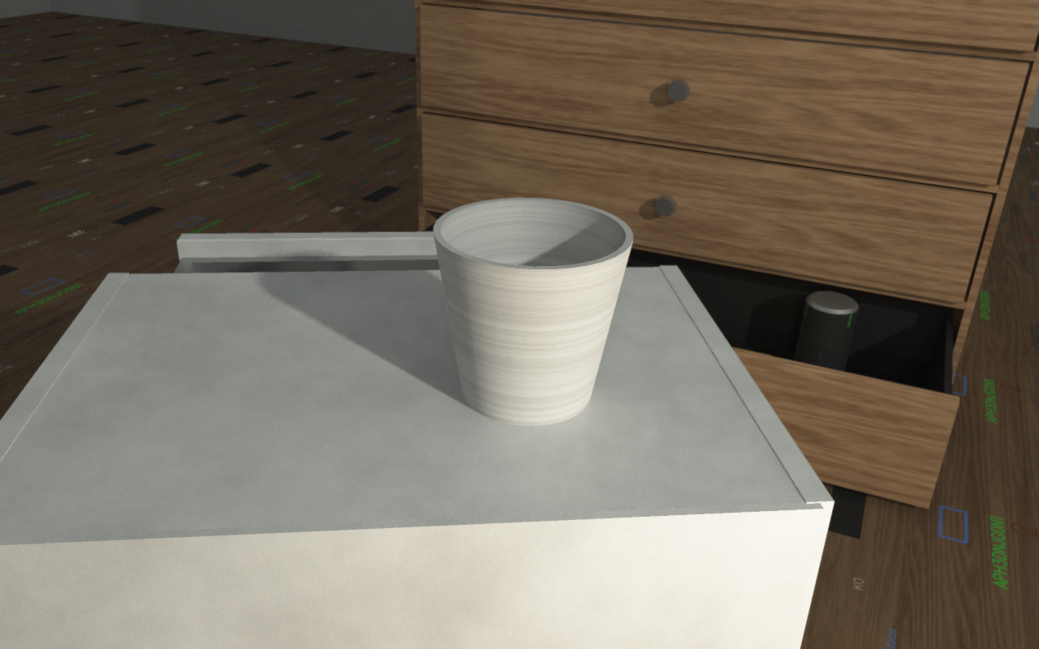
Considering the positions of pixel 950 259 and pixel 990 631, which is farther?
pixel 950 259

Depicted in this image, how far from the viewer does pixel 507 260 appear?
40.7 centimetres

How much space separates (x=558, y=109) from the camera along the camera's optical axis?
1.24 meters

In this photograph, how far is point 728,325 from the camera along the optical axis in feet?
4.39

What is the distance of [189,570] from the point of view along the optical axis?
0.31 m

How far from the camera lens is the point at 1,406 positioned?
114.6 centimetres

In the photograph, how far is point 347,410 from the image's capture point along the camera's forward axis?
38.3 centimetres

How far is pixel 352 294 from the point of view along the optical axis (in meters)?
0.48

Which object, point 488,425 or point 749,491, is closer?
point 749,491

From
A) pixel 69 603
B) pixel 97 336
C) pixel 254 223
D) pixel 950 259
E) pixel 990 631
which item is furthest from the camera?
pixel 254 223

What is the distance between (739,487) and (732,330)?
1.02 metres

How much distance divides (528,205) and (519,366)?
82 millimetres

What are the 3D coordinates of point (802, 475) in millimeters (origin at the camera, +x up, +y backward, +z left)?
(-58, -350, -109)

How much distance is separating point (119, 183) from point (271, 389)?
5.706 feet

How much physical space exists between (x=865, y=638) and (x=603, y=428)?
600 millimetres

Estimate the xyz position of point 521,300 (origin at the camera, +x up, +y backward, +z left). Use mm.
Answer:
(9, -340, -1)

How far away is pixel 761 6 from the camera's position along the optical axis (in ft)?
3.54

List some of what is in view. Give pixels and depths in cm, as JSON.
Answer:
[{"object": "cup", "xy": [530, 311], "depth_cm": 34.3}]
